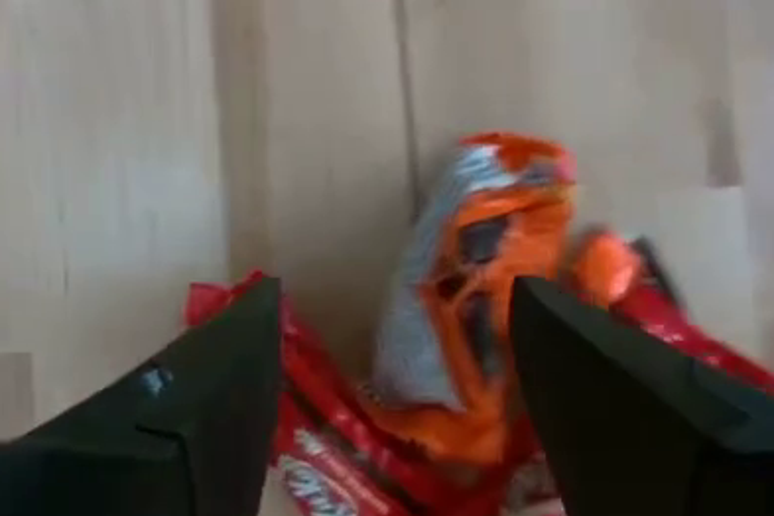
**With the photo rotated by two full turns, is the orange candy at 485,276 to the right or left of the red packet at 337,473?
a. right
b. left**
a

**Suppose a caption reads 'the red packet at 337,473 appears on the right side of the orange candy at 485,276'. Is the caption correct?
a. no
b. yes**
a

